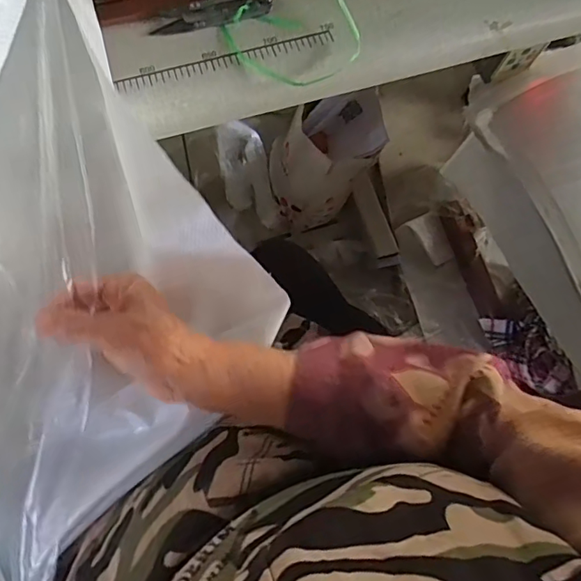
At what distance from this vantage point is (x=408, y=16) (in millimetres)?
412

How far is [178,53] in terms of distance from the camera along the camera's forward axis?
1.264 feet

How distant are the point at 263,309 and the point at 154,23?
0.25m

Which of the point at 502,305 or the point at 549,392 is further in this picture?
the point at 502,305

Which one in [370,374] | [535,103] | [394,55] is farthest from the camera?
[535,103]

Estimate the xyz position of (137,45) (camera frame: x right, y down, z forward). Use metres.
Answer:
(-0.122, -0.197, 0.381)

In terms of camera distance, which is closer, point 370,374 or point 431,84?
point 370,374

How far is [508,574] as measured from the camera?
22.2 centimetres

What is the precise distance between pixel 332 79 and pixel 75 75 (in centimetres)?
20.2

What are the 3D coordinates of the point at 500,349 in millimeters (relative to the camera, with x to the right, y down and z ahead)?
(400, 106, 1031)

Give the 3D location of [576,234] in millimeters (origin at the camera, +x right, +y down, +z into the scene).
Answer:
(302, -62, 558)

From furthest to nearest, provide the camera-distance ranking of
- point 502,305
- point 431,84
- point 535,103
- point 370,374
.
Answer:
1. point 431,84
2. point 502,305
3. point 535,103
4. point 370,374

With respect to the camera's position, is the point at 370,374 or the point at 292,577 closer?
the point at 292,577

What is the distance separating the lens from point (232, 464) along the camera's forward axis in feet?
1.22

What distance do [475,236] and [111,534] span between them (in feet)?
3.03

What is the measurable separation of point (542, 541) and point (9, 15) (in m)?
0.37

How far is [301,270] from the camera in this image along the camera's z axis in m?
0.67

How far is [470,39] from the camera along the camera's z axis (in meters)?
0.43

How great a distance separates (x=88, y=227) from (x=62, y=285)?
1.79 inches

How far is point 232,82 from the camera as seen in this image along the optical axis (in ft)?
1.27

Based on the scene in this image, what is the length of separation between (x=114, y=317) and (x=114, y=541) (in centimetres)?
17.3

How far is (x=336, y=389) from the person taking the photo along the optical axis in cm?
35.2

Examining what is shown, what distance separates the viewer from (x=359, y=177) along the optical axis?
3.434ft
